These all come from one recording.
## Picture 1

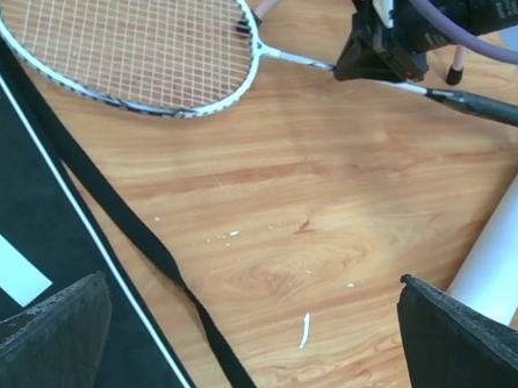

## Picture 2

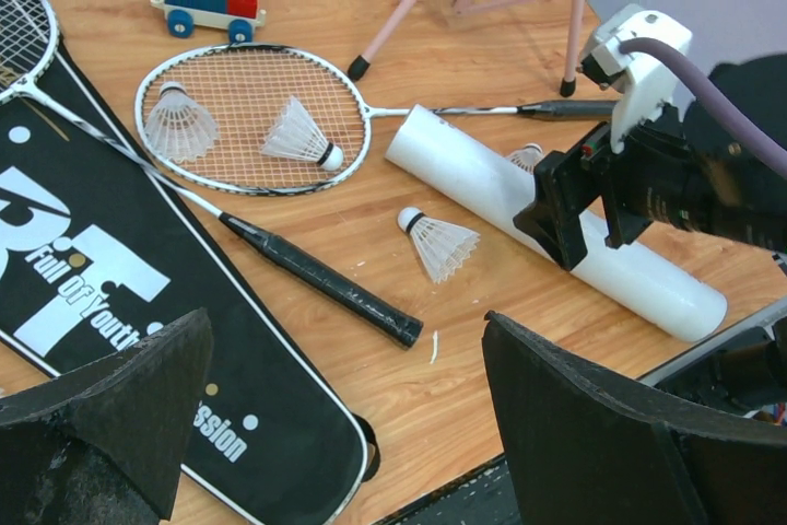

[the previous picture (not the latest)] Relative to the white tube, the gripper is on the left.
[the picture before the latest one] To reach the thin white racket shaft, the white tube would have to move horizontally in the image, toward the left.
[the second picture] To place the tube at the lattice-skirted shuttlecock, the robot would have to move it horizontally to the left in the image.
